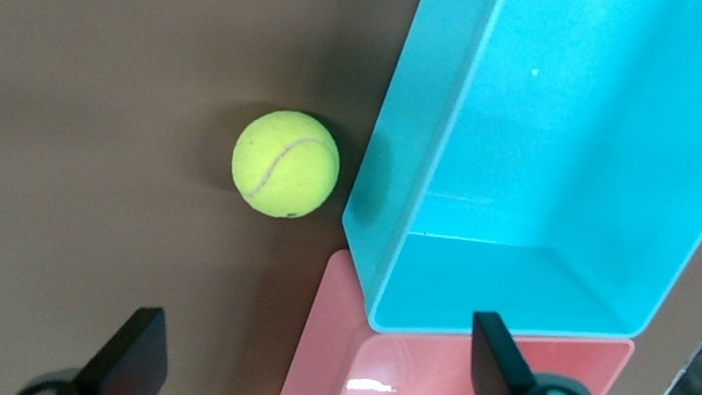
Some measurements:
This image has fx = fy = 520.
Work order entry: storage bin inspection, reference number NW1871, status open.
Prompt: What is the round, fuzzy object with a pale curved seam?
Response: A tennis ball

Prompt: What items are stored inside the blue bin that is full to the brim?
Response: None; the blue bin appears empty.

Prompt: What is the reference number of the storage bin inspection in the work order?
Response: The reference number of the storage bin inspection is NW1871.

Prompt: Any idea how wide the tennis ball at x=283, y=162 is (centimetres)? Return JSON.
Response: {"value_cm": 6.5}

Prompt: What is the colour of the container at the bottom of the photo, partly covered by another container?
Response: Pink

